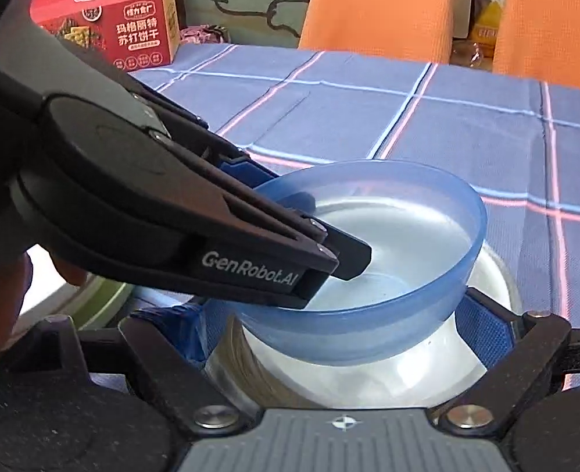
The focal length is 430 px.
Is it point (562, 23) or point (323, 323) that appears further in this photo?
point (562, 23)

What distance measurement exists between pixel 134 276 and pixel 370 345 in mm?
63

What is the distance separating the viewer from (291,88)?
46.6 centimetres

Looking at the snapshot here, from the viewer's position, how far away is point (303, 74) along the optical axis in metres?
0.496

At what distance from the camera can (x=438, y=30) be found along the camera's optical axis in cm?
79.0

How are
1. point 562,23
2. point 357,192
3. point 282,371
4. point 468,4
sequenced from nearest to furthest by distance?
1. point 282,371
2. point 357,192
3. point 562,23
4. point 468,4

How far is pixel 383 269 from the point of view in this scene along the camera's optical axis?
15.8 centimetres

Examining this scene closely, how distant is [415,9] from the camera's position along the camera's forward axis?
2.638 ft

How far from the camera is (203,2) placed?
162.2 cm

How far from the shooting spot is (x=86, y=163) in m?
0.065

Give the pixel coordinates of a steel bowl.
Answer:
[376,383]

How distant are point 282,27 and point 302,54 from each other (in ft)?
3.724

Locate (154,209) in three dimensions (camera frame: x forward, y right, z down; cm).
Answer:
(7.5, -2.4, -0.4)

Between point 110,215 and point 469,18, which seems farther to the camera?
point 469,18

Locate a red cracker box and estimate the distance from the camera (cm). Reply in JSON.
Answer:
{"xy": [110, 15], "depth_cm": 51.6}

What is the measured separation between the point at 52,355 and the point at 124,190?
0.141 ft

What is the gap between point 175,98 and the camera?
18.74 inches

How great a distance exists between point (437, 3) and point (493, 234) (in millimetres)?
721

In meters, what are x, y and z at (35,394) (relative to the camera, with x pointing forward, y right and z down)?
(0.060, -0.043, 0.027)

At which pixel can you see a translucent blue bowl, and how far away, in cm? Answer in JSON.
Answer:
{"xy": [406, 224], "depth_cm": 15.9}
